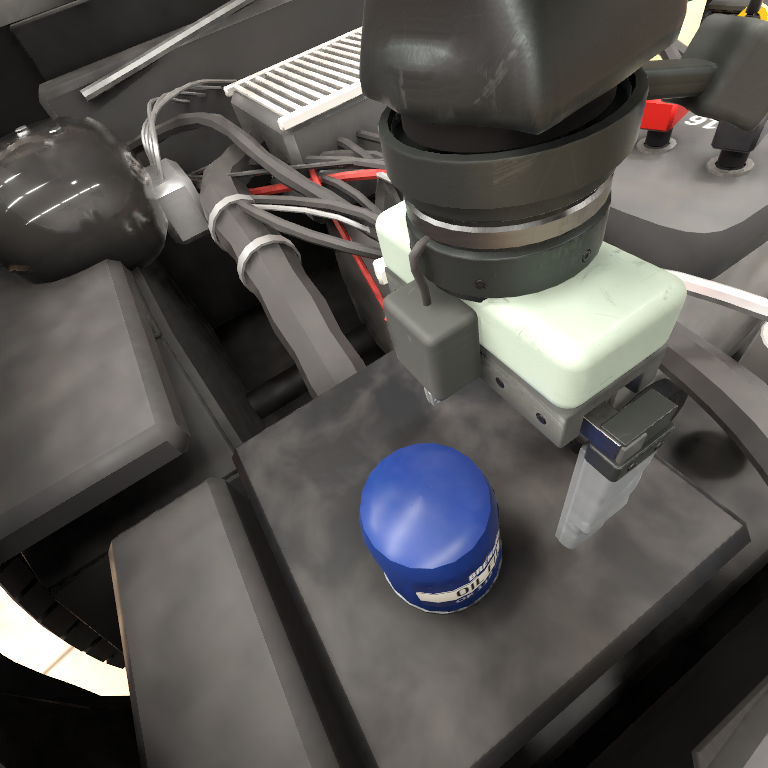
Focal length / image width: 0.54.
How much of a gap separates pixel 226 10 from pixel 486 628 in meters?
0.92

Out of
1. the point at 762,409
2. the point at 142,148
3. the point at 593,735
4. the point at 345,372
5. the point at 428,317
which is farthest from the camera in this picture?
the point at 142,148

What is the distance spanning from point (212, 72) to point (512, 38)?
85.4cm

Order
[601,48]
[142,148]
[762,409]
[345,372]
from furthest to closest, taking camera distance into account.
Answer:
[142,148] → [345,372] → [762,409] → [601,48]

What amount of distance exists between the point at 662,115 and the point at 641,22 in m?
0.41

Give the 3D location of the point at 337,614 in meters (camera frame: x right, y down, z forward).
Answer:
(-0.029, 0.145, 0.270)

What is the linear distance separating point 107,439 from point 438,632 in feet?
0.85

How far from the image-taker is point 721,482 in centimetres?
57.8

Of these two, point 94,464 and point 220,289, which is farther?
point 220,289

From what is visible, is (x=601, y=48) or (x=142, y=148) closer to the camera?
(x=601, y=48)

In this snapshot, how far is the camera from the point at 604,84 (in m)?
0.09

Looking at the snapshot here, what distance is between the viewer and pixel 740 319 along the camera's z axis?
54.9cm

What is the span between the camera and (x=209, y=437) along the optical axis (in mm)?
458

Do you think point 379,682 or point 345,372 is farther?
point 345,372

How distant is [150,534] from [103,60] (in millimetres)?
786

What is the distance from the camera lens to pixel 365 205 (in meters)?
0.47

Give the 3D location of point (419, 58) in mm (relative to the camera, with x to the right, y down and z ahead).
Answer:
(8, -70, 93)

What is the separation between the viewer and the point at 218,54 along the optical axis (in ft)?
2.34

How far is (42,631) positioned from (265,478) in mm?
1038

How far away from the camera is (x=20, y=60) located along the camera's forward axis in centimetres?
69.8

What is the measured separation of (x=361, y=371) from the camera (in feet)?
1.28

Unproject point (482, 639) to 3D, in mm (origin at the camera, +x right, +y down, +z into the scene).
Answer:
(56, 147, 246)

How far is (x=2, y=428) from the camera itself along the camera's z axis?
341mm
